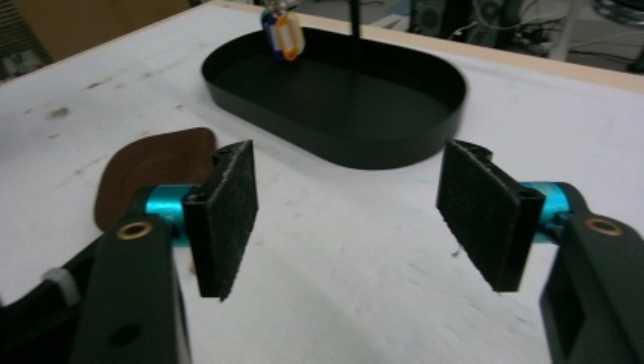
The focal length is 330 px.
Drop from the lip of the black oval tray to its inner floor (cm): 3
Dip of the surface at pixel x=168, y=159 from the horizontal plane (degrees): 2
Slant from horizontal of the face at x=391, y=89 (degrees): 1
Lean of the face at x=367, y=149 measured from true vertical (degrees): 2
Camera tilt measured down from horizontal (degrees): 45
